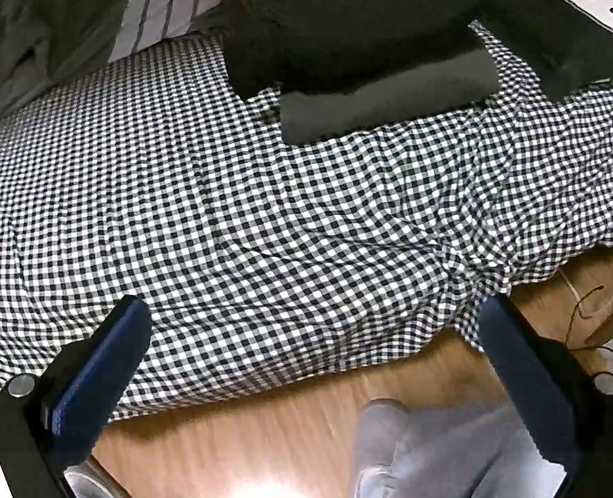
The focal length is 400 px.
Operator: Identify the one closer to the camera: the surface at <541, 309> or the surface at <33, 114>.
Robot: The surface at <33, 114>, I think.
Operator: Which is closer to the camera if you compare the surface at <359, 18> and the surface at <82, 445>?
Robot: The nearer one is the surface at <82, 445>.
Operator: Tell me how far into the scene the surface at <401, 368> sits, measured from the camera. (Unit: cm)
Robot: Around 81.5 cm.
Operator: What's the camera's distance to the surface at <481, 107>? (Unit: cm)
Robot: 50.0 cm or so.
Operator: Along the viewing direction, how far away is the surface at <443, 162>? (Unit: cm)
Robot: That's 46.8 cm.
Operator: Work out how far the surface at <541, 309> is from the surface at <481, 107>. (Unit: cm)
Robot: It comes to 58.0 cm.
